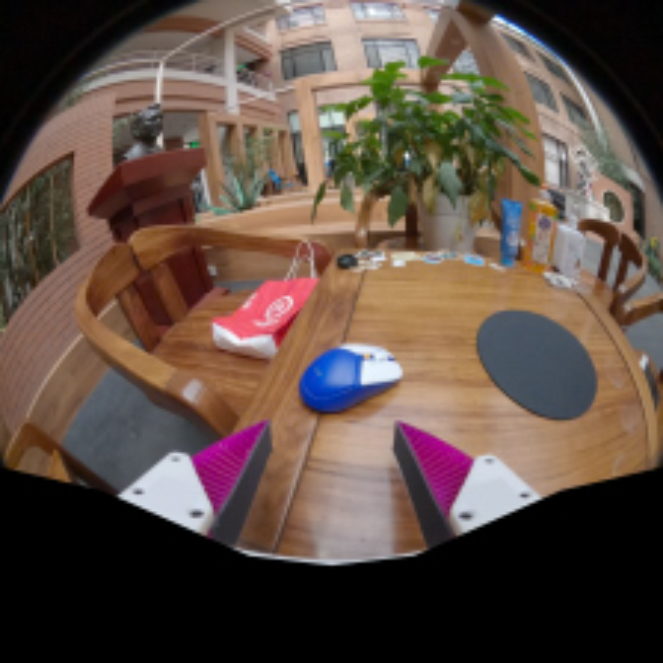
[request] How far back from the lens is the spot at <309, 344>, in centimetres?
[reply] About 33.8 cm
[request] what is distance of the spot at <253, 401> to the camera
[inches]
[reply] About 10.5 in
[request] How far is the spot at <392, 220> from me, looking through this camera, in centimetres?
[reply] About 84.1 cm
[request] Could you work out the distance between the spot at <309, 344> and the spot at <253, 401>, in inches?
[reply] About 4.2 in
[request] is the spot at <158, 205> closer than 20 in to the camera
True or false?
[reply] False
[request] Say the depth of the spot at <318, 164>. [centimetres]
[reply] About 382.4 cm
